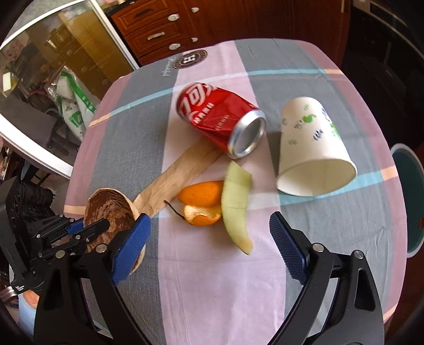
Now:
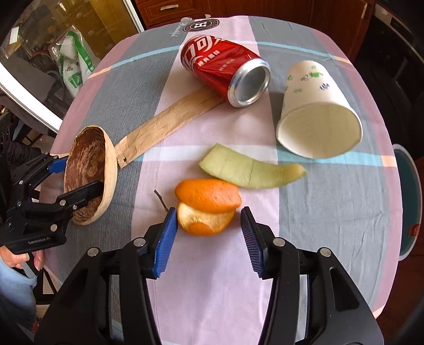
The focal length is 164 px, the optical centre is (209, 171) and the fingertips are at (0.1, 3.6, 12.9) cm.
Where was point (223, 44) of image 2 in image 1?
[216, 94]
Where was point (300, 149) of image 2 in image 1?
[300, 191]
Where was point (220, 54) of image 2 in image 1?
[214, 108]
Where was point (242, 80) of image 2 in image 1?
[240, 134]
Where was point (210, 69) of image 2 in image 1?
[207, 126]
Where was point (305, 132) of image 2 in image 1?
[304, 176]
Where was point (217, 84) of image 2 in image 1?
[216, 141]
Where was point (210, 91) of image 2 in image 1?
[209, 142]
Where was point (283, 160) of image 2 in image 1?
[285, 204]
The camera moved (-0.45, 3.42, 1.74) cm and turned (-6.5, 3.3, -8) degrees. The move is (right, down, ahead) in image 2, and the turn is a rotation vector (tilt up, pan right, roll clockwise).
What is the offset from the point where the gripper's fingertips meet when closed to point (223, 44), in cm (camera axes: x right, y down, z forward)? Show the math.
Match in image 1: (216, 94)
Lens distortion: too large to triangulate
Depth by eye ≈ 13.1 cm
Right of the camera ≈ 1.4 cm
Down from the camera ≈ -13.1 cm
Offset = (right, down, depth) - fingertips = (1.4, -13.1, 13.1) - (0.1, 3.6, 12.9) = (1.3, -16.7, 0.2) cm
Between the fingers? no
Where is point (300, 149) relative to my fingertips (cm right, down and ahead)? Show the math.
Match in image 1: (300, 191)
Lens distortion: too large to triangulate
Depth by eye ≈ 13.1 cm
Right of the camera ≈ 8.2 cm
Down from the camera ≈ -2.0 cm
Offset = (right, down, depth) - fingertips = (8.2, -2.0, 13.1) - (0.1, 3.6, 12.9) = (8.1, -5.6, 0.2) cm
Between the fingers? no
